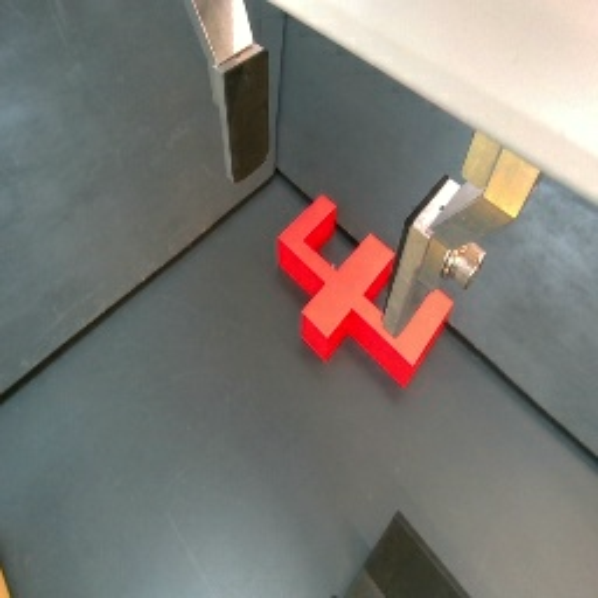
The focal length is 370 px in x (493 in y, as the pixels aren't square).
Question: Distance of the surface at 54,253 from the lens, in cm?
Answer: 32.1

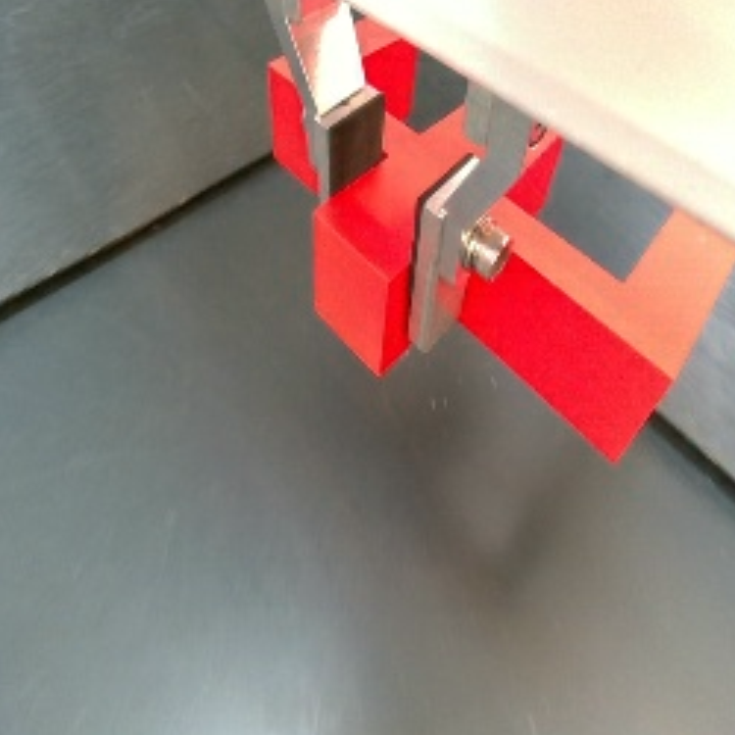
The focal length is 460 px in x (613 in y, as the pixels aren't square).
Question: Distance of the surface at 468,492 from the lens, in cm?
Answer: 19.4

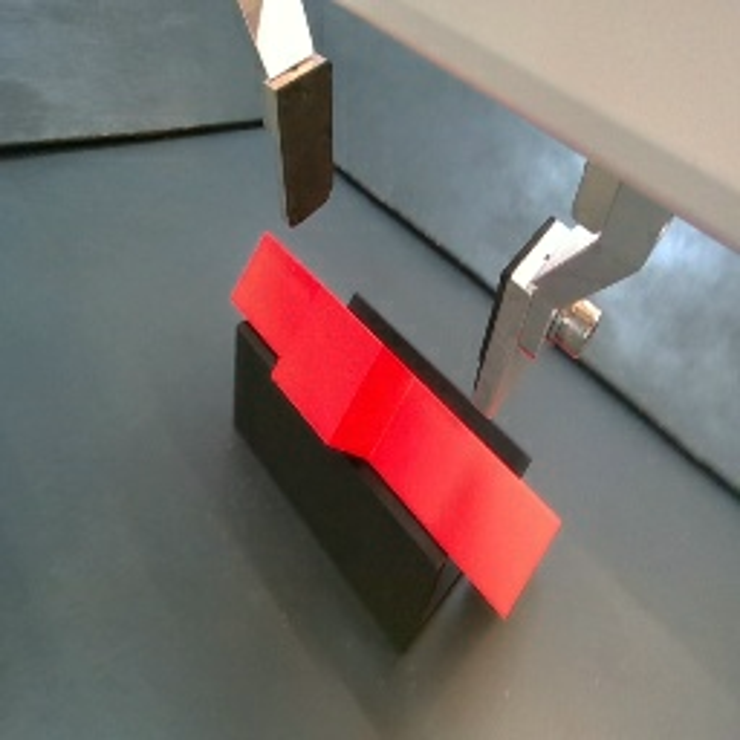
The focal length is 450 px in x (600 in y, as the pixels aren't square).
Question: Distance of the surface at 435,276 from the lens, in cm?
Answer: 38.1

